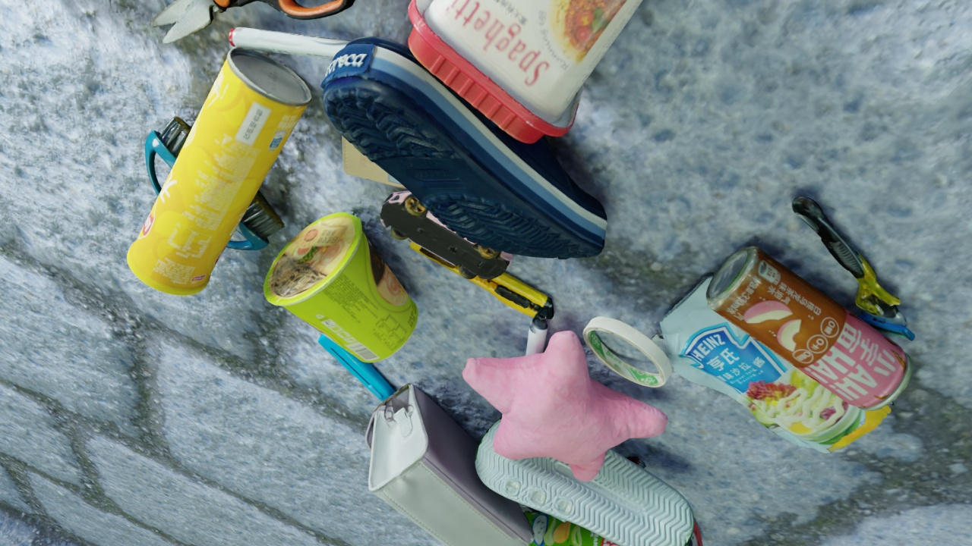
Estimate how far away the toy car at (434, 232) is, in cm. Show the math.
Edge pixels: (384, 202), (501, 274)
True span across the line of sight ≈ 12.0 cm
Apparent span = √((501 - 384)² + (274 - 202)²) = 137 px
Focal length ≈ 700 px
Distance from the camera = focal length × true span / apparent span = 700 × 12.0 / 137 = 61.3 cm
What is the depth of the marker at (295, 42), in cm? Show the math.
Edge pixels: (228, 35), (340, 50)
True span across the line of sight ≈ 8.4 cm
Apparent span = √((340 - 228)² + (50 - 35)²) = 113 px
Distance from the camera = focal length × true span / apparent span = 700 × 8.4 / 113 = 52.0 cm
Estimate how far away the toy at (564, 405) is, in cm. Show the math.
Edge pixels: (468, 358), (596, 475)
True span across the line of sight ≈ 17.2 cm
Apparent span = √((596 - 468)² + (475 - 358)²) = 173 px
Distance from the camera = focal length × true span / apparent span = 700 × 17.2 / 173 = 69.6 cm
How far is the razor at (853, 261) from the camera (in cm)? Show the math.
Edge pixels: (795, 198), (910, 340)
True span across the line of sight ≈ 13.2 cm
Apparent span = √((910 - 795)² + (340 - 198)²) = 183 px
Distance from the camera = focal length × true span / apparent span = 700 × 13.2 / 183 = 50.5 cm
